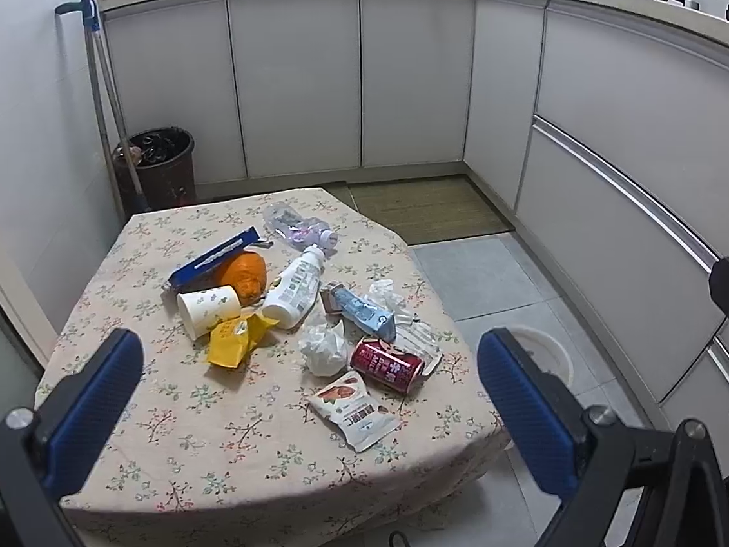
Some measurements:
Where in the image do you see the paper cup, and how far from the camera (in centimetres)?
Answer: (208, 309), 53.4 cm
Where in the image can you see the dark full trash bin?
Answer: (162, 168)
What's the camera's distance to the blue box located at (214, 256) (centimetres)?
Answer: Roughly 60.7 cm.
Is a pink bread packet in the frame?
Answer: no
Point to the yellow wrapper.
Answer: (236, 340)
